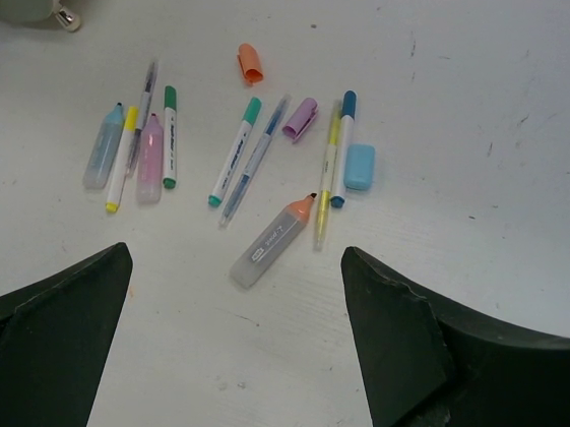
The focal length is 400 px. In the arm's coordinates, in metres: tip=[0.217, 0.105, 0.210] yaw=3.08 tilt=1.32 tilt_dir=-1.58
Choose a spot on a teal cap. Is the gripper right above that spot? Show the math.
Teal cap: pixel (253, 110)
Where the gripper would land: (290, 329)
Gap right in the picture ~ -0.030 m
Gap up in the picture ~ 0.218 m
Picture right, in the arm's axes = (cos(yaw), sin(yaw)) = (cos(3.08), sin(3.08)) = (-0.998, 0.062)
Picture up, in the arm's axes = (-sin(yaw), cos(yaw)) = (-0.062, -0.998)
Move = gap right * picture right + gap up * picture up = -0.030 * (-0.998, 0.062) + 0.218 * (-0.062, -0.998) = (0.016, -0.219) m
Target = tip + move = (0.217, 0.105) + (0.016, -0.219) = (0.233, -0.114) m
Distance to move = sqrt(0.016**2 + (-0.219)**2) = 0.220 m
Lined up (within 0.02 m)? 0.220 >= 0.02, so no
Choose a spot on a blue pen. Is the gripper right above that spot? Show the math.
Blue pen: pixel (264, 142)
Where the gripper would land: (290, 329)
Gap right in the picture ~ -0.019 m
Gap up in the picture ~ 0.178 m
Picture right, in the arm's axes = (cos(yaw), sin(yaw)) = (cos(3.08), sin(3.08)) = (-0.998, 0.062)
Picture up, in the arm's axes = (-sin(yaw), cos(yaw)) = (-0.062, -0.998)
Move = gap right * picture right + gap up * picture up = -0.019 * (-0.998, 0.062) + 0.178 * (-0.062, -0.998) = (0.008, -0.179) m
Target = tip + move = (0.217, 0.105) + (0.008, -0.179) = (0.225, -0.074) m
Distance to move = sqrt(0.008**2 + (-0.179)**2) = 0.179 m
Lined up (within 0.02 m)? 0.179 >= 0.02, so no
